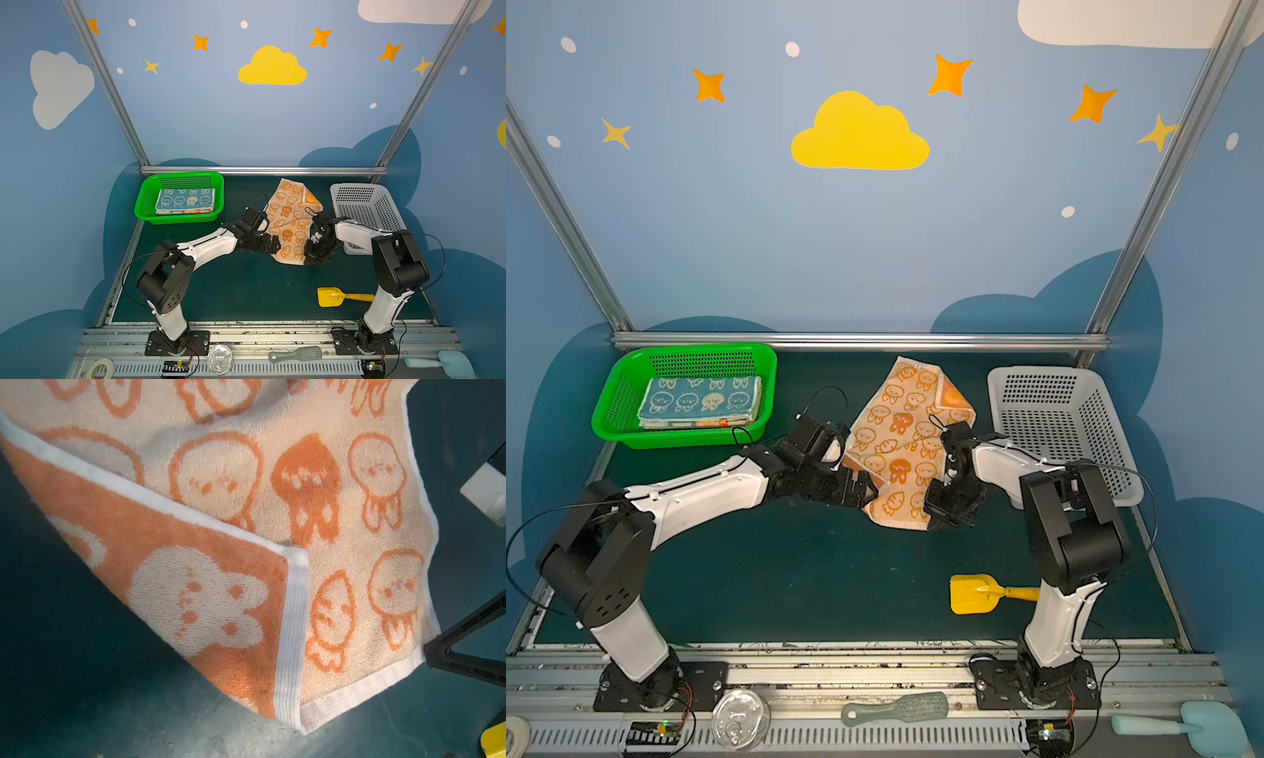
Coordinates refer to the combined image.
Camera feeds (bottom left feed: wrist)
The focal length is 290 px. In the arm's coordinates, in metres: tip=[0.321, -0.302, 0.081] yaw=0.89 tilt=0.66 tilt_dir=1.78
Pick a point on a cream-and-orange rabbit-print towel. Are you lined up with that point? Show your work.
Cream-and-orange rabbit-print towel: at (239, 496)
Spot straight below the gripper: (234, 692)
Error right in the picture ~ 0.002 m
Error up in the picture ~ 0.097 m
Picture right, in the arm's axes = (cos(yaw), sin(yaw)) = (cos(0.89), sin(0.89)) = (0.629, 0.777)
Picture up, in the arm's axes = (-sin(yaw), cos(yaw)) = (-0.777, 0.629)
Move = error right * picture right + error up * picture up = 0.002 * (0.629, 0.777) + 0.097 * (-0.777, 0.629) = (-0.074, 0.063) m
Goal = tip + move = (0.321, -0.302) + (-0.074, 0.063) = (0.247, -0.239) m
Distance to move = sqrt((-0.074)**2 + 0.063**2) = 0.097 m
Lined up (within 0.02 m)? 0.097 >= 0.02, so no
